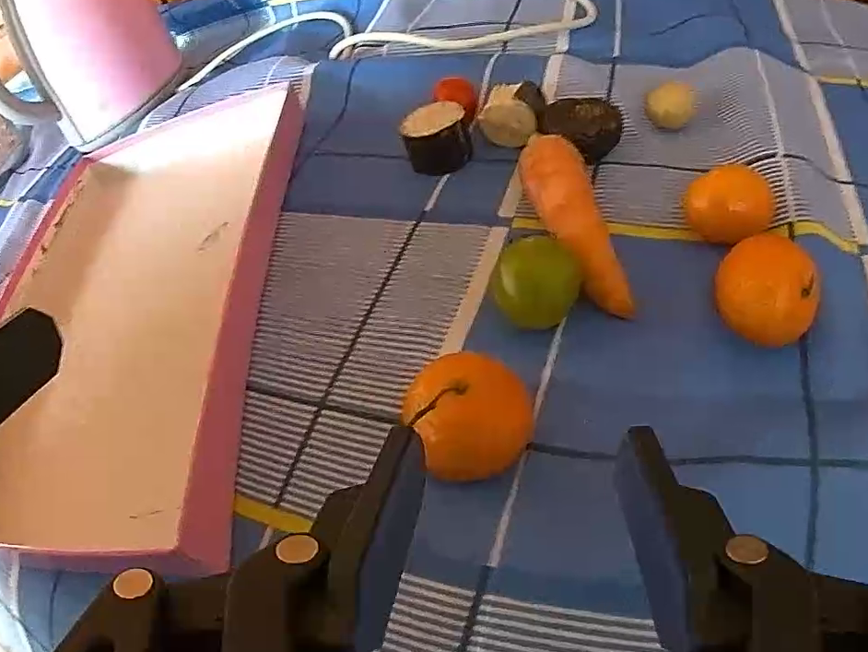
Operator: Suppose the pale ball located at (671, 102) stays put and the red tomato located at (456, 91) is blown away from it. Would the red tomato located at (456, 91) drift to the right in the photo?
Robot: No.
Operator: Moving straight from the camera at a steady speed, which of the red tomato located at (456, 91) or the green fruit located at (537, 280) would be reached sooner?
Robot: The green fruit.
Operator: If the image were rotated 180 degrees, which side of the pale ball located at (671, 102) would the red tomato located at (456, 91) be on, right or left?
Robot: Right.
Operator: In a 1x2 grid whose cells are indexed by increasing x, which cell contains the carrot located at (574, 218), column 1 or column 0?
Robot: Column 1.
Operator: A robot computes the horizontal offset from the carrot located at (574, 218) to the dark cut cylinder located at (438, 137) in image pixels, with x increasing rightward. Is that offset negative or positive?
Robot: Negative.
